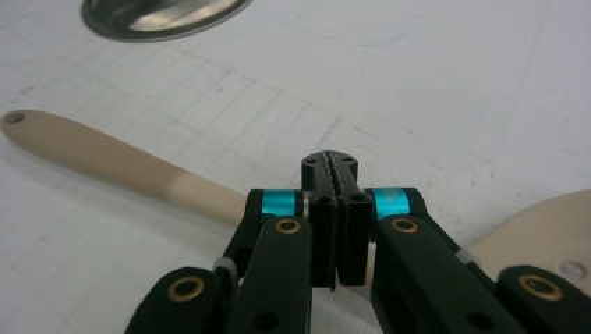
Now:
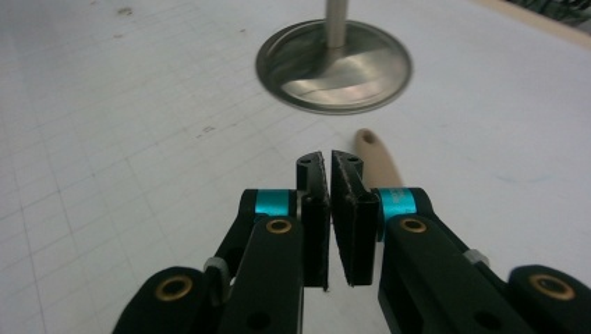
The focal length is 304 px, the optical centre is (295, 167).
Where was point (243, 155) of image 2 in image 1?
[74, 103]
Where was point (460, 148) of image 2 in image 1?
[319, 29]
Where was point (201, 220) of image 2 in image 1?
[24, 185]
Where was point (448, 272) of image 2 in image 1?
on the gripper
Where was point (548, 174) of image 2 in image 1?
[407, 28]
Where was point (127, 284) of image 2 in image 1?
out of view
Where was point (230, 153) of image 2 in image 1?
[58, 106]
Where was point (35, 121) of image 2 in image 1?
out of view
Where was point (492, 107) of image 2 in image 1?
out of view
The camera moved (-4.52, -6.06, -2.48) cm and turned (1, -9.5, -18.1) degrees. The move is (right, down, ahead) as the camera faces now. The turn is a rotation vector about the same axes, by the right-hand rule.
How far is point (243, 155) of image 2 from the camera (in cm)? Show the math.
Match in image 1: (74, 103)
Lens distortion: small
Without the rotation = (74, 103) rotated by (-1, 9.5, 18.1) degrees = (169, 62)
Shift in y = 62 - 155 = -93 px
Pixels from centre = 62 - 167 = -105 px
Depth = (focal length * move down - pixels from centre * move ahead) / shift = (304 * (-6.06) - (-105) * (-2.48)) / (-93) = (-1842.24 - 260.4) / (-93) = -2102.64 / (-93) = 22.6 cm
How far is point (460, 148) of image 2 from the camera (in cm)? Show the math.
Match in image 1: (319, 29)
Lens distortion: small
Without the rotation = (319, 29) rotated by (-1, 9.5, 18.1) degrees = (412, 53)
Shift in y = 53 - 148 = -95 px
Pixels from centre = 53 - 167 = -114 px
Depth = (focal length * move down - pixels from centre * move ahead) / shift = (304 * (-6.06) - (-114) * (-2.48)) / (-95) = (-1842.24 - 282.72) / (-95) = -2124.96 / (-95) = 22.4 cm
